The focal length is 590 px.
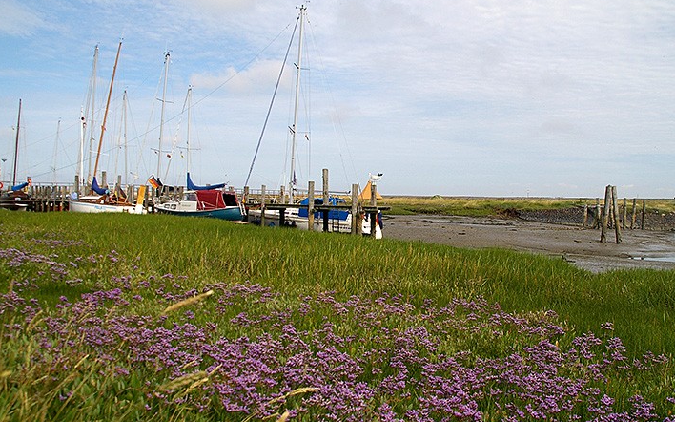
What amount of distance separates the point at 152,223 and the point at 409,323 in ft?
54.0

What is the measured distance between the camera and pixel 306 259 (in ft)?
44.5

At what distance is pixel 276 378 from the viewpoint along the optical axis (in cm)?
479

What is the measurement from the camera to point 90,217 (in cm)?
2645

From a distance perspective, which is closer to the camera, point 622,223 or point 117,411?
point 117,411

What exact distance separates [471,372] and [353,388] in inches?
48.5

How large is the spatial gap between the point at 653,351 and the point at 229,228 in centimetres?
1651

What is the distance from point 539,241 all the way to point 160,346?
37.9m

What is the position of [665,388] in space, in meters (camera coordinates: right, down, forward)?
(3.27, 1.76, 5.70)

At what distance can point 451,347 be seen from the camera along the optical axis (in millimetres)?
6838

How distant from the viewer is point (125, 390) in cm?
413

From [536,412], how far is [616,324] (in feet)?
16.7

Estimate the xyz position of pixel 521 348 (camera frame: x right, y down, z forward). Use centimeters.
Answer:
(220, 164, 691)

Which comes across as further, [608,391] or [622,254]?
[622,254]

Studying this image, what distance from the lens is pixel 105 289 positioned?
8.88 m

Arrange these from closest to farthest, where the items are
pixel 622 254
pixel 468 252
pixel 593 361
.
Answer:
pixel 593 361 → pixel 468 252 → pixel 622 254

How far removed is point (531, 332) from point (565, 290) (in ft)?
15.8

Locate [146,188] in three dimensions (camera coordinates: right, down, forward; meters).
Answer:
(-13.50, -1.57, 42.04)

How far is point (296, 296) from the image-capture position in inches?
390

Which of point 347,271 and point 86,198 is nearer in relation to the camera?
point 347,271

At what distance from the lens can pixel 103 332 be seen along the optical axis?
506cm

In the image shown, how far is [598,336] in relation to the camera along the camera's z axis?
321 inches

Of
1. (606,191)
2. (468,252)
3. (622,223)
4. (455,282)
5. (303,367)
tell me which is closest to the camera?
(303,367)
